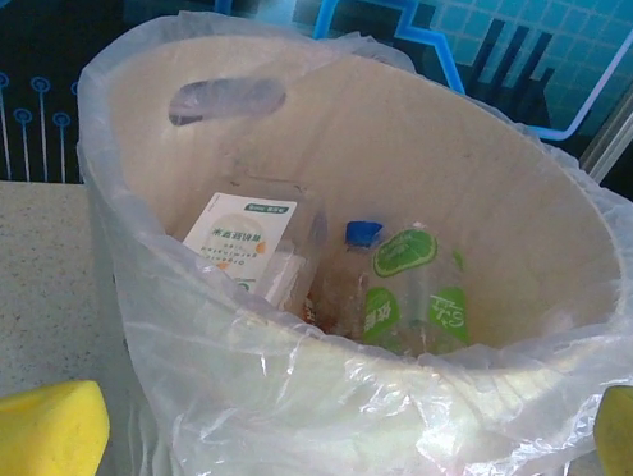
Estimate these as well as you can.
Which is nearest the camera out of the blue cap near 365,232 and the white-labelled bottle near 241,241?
the white-labelled bottle
